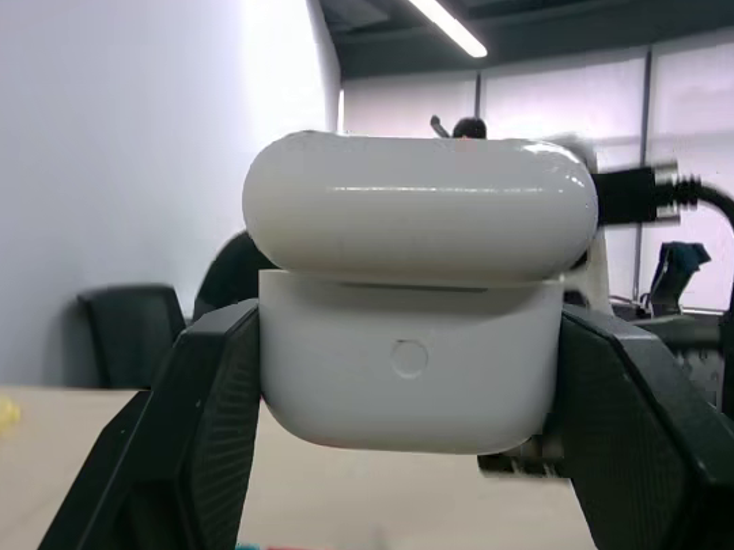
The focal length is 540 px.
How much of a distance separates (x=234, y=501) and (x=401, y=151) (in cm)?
5.5

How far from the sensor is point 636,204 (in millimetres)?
160

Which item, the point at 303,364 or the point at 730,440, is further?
the point at 303,364

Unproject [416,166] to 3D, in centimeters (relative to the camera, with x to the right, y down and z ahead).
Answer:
(0.7, -1.5, 7.6)

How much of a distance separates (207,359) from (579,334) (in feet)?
0.18

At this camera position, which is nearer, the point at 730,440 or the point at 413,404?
the point at 730,440

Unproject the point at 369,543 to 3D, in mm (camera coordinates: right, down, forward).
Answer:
(1, 166, 325)

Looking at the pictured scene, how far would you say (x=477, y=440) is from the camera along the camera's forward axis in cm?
8.6

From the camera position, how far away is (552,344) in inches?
3.37

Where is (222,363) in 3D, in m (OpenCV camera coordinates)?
(-0.020, 0.012, 0.072)

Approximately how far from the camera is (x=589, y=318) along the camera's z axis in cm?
8.5

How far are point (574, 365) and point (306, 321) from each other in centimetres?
4.3

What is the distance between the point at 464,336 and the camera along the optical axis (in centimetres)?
8.4

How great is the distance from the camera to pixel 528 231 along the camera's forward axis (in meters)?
0.07

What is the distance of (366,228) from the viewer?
0.07 m

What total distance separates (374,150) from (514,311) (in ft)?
0.11

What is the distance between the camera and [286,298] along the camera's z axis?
0.282 ft

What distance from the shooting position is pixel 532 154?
0.252 feet
